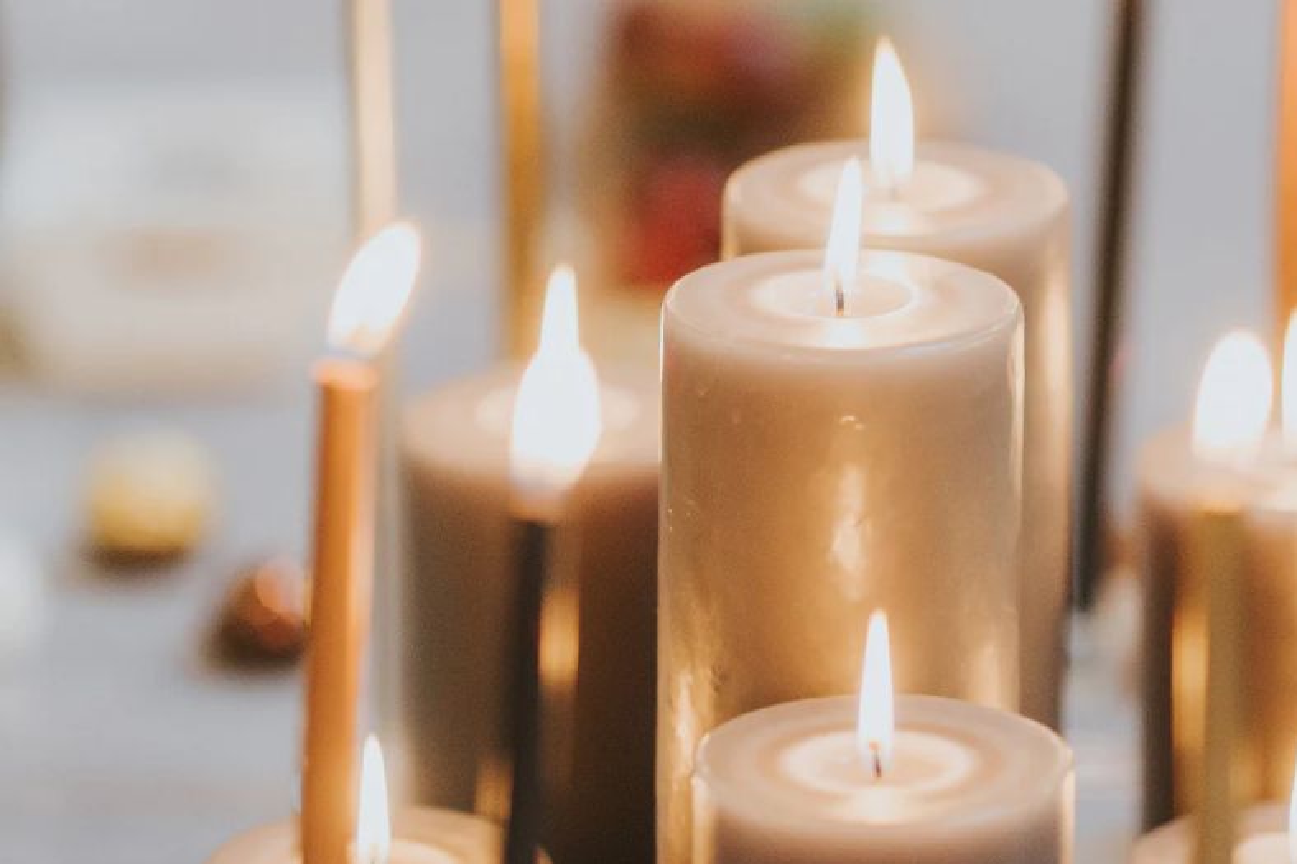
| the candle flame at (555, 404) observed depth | 76.9cm |
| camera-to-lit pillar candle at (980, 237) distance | 86.3cm |
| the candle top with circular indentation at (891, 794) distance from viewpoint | 77.2cm |
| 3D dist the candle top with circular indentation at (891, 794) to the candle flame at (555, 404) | 9.3cm |
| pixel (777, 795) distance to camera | 76.3cm |
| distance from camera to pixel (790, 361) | 78.6cm |
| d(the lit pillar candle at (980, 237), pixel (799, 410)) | 9.1cm |
